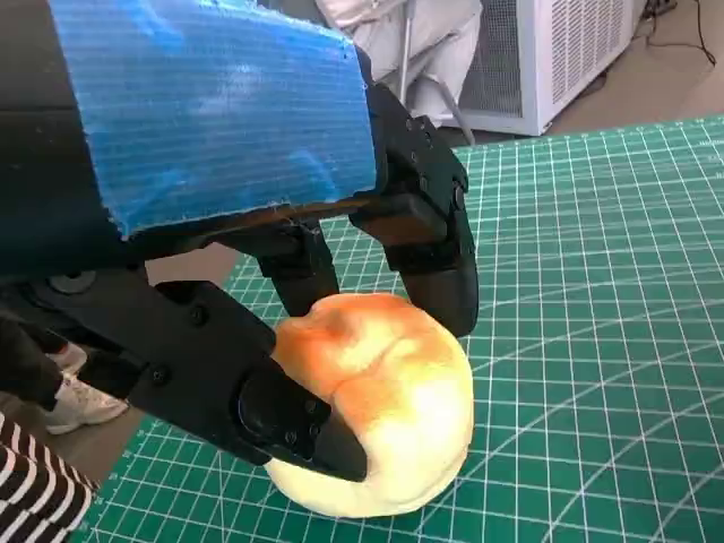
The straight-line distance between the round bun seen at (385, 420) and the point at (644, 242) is 15 centimetres.
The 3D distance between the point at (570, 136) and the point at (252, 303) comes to 21 centimetres.
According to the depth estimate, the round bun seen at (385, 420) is 11 centimetres from the camera.
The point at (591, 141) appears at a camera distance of 26 centimetres.
